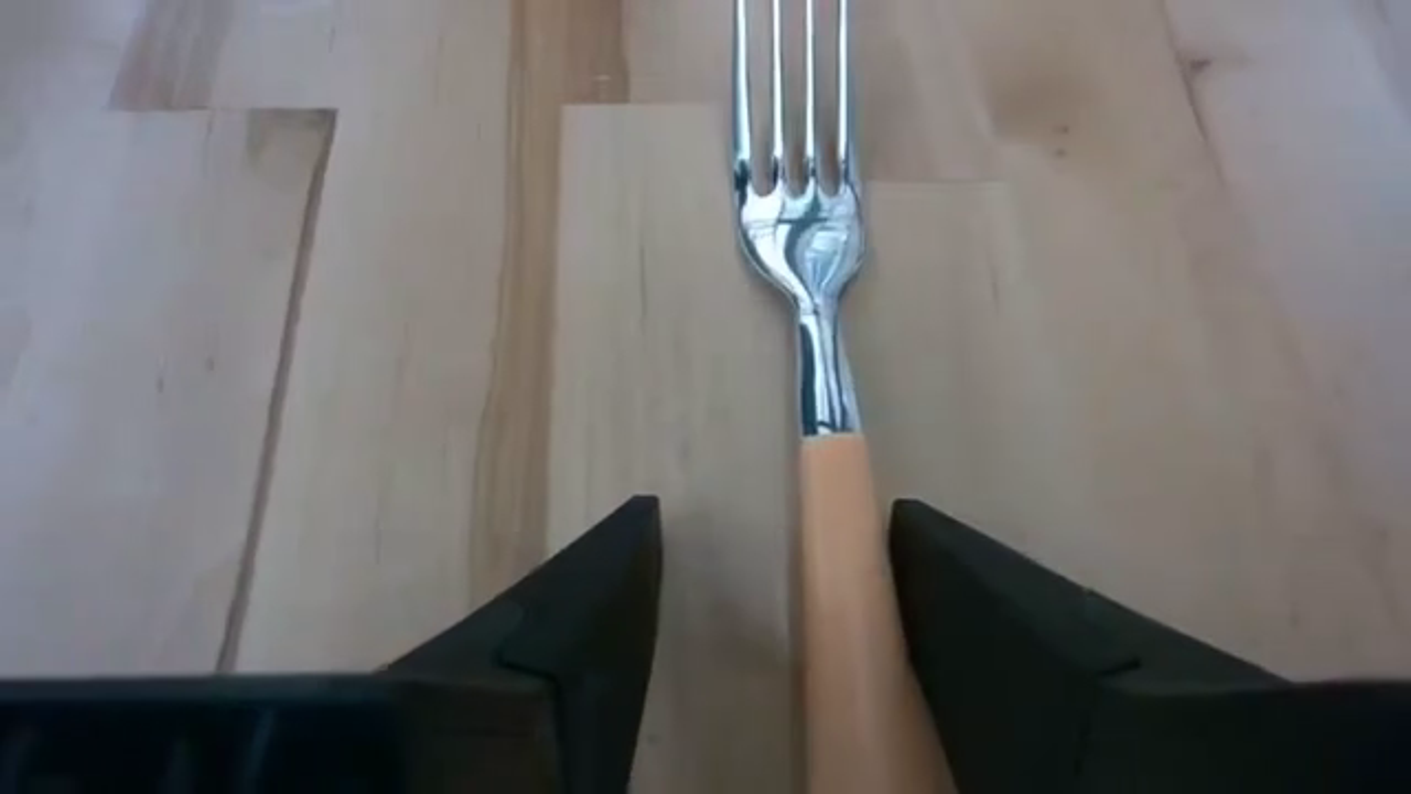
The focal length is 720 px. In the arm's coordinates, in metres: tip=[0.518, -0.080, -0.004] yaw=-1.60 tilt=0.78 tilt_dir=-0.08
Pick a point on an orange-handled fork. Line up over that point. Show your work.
Orange-handled fork: pixel (849, 596)
Where the gripper would land: (775, 531)
Error right in the image ~ 0.010 m
Error up in the image ~ -0.011 m
Image right, in the arm's axes = (cos(yaw), sin(yaw)) = (cos(-1.60), sin(-1.60)) = (-0.029, -1.000)
Image up, in the arm's axes = (-sin(yaw), cos(yaw)) = (1.000, -0.029)
Move = error right * image right + error up * image up = 0.010 * (-0.029, -1.000) + (-0.011) * (1.000, -0.029) = (-0.011, -0.010) m
Target = tip + move = (0.518, -0.080) + (-0.011, -0.010) = (0.507, -0.090) m
Distance to move = sqrt((-0.011)**2 + (-0.010)**2) = 0.015 m
Lined up to begin with (within 0.02 m)? 0.015 < 0.02, so yes
